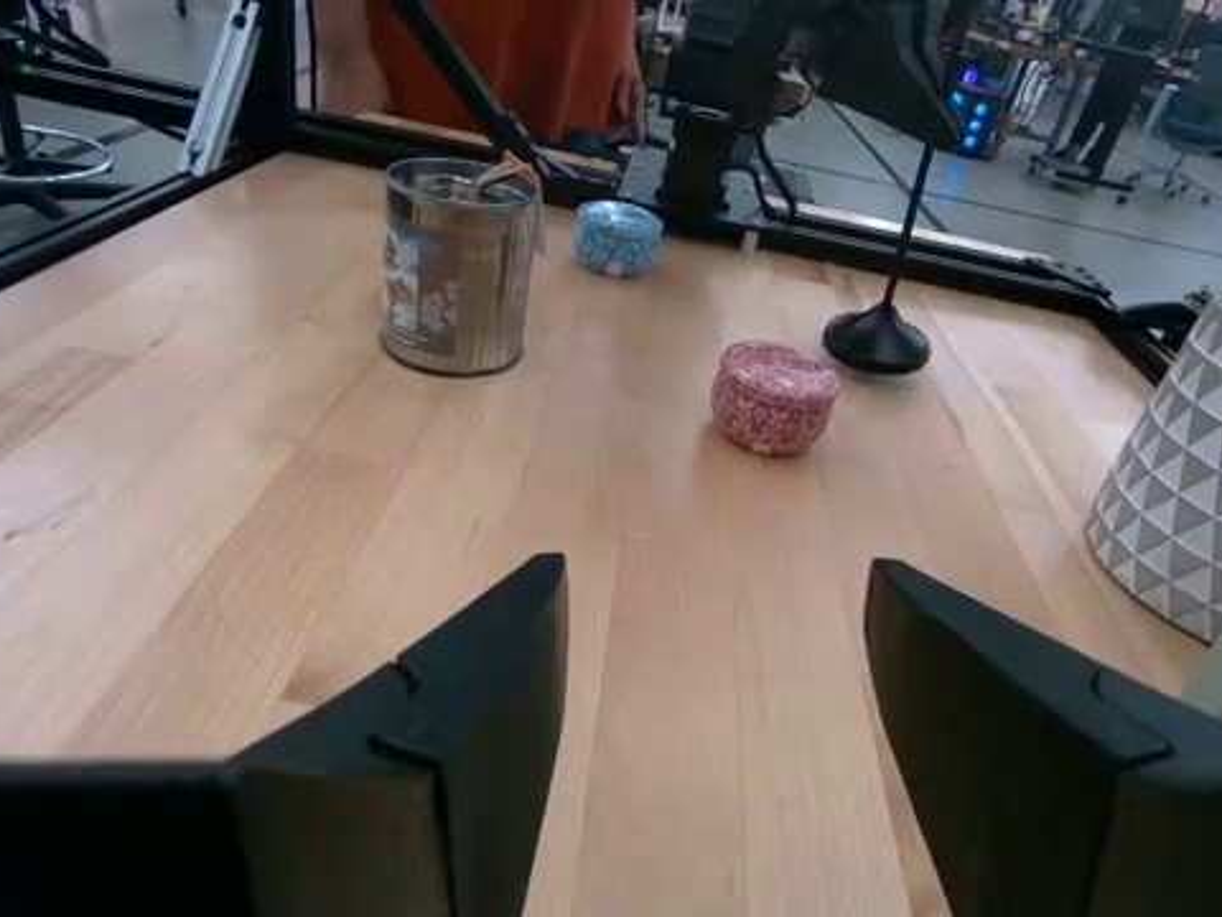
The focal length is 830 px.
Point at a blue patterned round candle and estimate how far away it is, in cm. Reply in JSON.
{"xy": [614, 227], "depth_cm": 57.1}
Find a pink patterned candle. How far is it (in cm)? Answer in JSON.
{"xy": [772, 396], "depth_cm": 40.2}
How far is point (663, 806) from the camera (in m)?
0.242
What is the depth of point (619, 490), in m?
0.373
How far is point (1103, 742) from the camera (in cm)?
6.1
